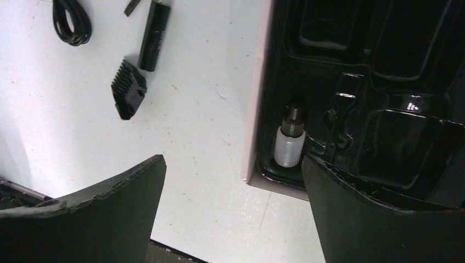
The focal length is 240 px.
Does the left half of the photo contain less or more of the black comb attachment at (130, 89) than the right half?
more
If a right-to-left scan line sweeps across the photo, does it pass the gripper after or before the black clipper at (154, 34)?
before
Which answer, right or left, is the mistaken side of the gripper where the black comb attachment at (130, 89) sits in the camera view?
right
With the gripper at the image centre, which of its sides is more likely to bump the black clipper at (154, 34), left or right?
left
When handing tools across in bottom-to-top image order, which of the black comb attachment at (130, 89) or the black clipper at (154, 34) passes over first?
the black comb attachment
